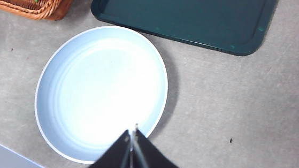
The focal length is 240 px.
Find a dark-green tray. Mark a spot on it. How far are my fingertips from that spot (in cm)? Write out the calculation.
Where the fingertips would meet: at (133, 147), depth ≈ 12.3 cm
Dark-green tray: at (193, 1), depth ≈ 35.3 cm
Ahead = object depth − fingertip depth = 35.3 − 12.3 = 23.0 cm
Right of the fingertips ≈ 8.7 cm
Down from the fingertips ≈ -15.7 cm
Total distance = √(ahead² + right² + down²) = √(23.0² + 8.7² + (-15.7)²) = 29.2 cm
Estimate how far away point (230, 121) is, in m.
0.29
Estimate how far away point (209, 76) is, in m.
0.32
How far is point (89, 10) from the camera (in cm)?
40.9
